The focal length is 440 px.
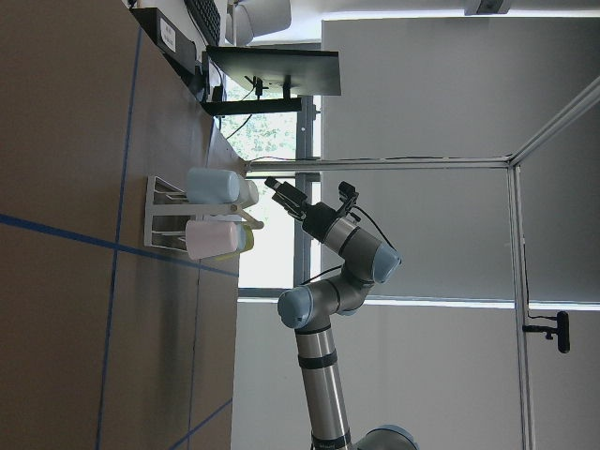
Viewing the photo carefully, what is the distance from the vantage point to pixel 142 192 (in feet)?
2.613

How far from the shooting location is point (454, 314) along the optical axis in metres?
2.435

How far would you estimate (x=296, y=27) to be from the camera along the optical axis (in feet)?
9.377

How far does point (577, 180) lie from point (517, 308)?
1.619 meters

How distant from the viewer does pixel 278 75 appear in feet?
3.907

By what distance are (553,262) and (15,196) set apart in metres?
2.694

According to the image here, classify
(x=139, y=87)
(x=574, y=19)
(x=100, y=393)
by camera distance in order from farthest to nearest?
(x=574, y=19) → (x=139, y=87) → (x=100, y=393)

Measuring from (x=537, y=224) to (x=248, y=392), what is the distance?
1.926m

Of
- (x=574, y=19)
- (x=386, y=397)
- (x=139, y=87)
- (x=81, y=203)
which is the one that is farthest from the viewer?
(x=574, y=19)

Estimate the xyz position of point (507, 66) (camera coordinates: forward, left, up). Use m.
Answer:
(2.689, -1.280, 0.999)

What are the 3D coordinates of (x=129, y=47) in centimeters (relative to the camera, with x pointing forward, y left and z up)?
(74.5, 29.2, 30.9)

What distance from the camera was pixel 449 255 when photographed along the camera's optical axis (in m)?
2.562

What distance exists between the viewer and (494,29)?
272.3 cm

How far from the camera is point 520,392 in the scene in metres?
1.320

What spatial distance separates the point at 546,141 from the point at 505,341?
1.541m

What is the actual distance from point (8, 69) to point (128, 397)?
1.776ft

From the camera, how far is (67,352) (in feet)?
1.915

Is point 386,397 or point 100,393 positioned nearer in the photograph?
point 100,393

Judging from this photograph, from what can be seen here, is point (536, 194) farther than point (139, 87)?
Yes

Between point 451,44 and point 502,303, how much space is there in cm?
161.4

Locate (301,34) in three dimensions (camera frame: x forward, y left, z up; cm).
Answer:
(294.8, -0.6, 130.8)

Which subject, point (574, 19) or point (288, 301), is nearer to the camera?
point (288, 301)

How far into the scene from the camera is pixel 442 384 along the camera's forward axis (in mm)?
2386
